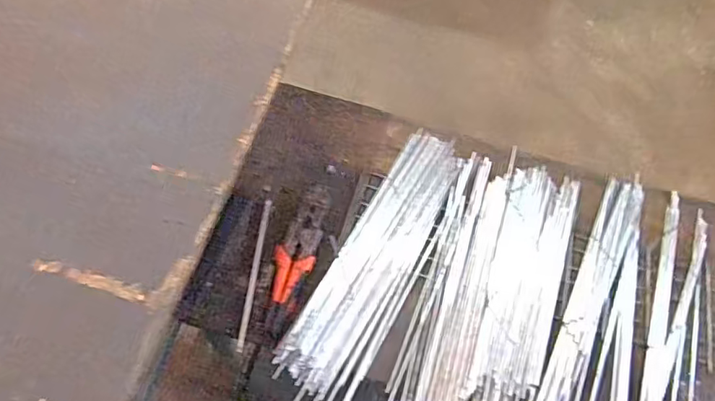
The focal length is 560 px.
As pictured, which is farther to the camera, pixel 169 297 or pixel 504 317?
pixel 504 317

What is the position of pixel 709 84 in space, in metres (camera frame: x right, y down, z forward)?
(1.140, -0.375, 1.811)

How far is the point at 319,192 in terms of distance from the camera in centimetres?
75.3

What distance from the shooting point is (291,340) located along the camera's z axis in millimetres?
645

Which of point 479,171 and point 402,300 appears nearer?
point 402,300

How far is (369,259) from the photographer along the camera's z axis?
708 mm

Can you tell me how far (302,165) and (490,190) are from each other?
0.857ft

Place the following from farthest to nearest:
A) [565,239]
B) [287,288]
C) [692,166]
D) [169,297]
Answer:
[692,166]
[565,239]
[287,288]
[169,297]

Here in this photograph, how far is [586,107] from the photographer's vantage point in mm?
1904

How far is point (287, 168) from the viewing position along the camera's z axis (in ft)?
2.49

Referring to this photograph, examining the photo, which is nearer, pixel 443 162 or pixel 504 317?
pixel 504 317

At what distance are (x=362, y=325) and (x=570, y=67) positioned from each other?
5.134 feet

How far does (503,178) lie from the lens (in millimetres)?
778

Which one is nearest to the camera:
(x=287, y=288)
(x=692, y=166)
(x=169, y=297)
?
(x=169, y=297)

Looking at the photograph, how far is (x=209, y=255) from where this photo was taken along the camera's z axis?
0.70 m

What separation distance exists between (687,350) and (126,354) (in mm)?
644

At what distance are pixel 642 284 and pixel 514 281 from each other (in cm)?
17.1

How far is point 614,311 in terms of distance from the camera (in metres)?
0.70

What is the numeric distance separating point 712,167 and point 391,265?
1.41 m

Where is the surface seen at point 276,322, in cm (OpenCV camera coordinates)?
(-9.6, 14.5, 66.3)

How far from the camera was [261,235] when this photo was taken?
2.355 ft

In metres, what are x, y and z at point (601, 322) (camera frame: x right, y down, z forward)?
(0.304, 0.152, 0.697)

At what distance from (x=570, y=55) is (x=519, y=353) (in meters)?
1.52
